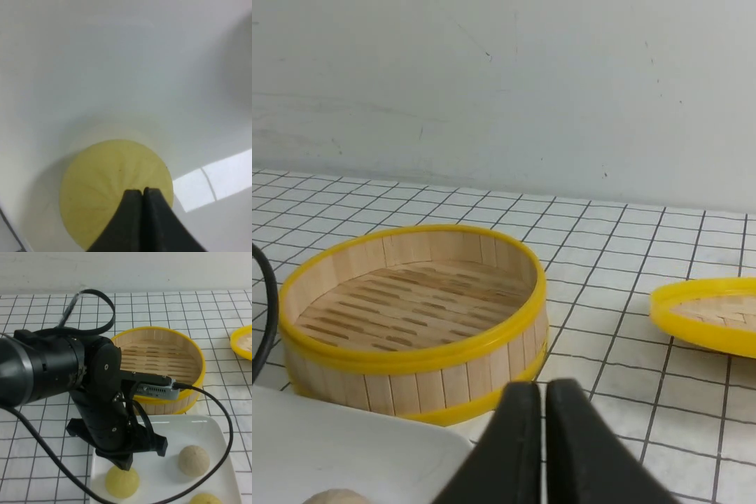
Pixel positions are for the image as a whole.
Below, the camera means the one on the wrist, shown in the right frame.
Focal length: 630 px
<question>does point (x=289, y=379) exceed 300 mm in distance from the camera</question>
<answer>Yes</answer>
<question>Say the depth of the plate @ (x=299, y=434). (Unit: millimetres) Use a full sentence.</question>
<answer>From where the picture was taken, the plate @ (x=299, y=434) is about 450 mm away.</answer>
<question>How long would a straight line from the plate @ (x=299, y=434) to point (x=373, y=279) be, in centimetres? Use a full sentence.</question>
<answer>Taking depth into account, the plate @ (x=299, y=434) and point (x=373, y=279) are 17 cm apart.</answer>
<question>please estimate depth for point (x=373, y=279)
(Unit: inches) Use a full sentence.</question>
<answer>Seen from the camera, point (x=373, y=279) lies at a depth of 23 in.</answer>
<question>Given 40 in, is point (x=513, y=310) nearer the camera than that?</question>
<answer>Yes</answer>
